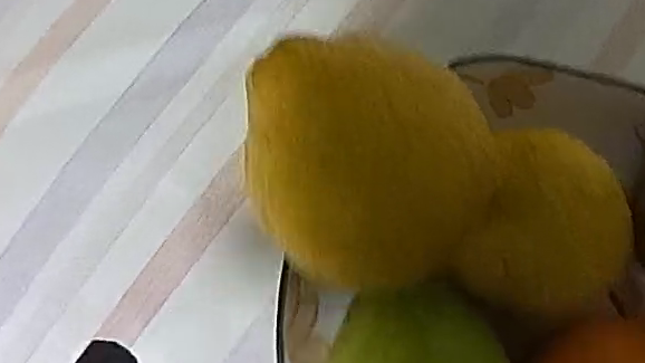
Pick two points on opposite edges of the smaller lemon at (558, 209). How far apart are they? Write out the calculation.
Real span ≈ 5.3 cm
Edge pixels: (524, 316), (581, 140)
Span in the image = √((581 - 524)² + (316 - 140)²) = 185 px
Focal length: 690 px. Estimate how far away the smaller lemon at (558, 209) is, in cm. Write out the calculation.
Depth = focal length × real span / span in the image = 690 × 5.3 / 185 = 19.8 cm
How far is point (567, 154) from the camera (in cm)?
19.1
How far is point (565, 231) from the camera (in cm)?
18.3
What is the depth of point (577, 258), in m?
0.184
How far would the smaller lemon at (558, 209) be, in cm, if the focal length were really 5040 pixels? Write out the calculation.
Depth = focal length × real span / span in the image = 5040 × 5.3 / 185 = 144.4 cm
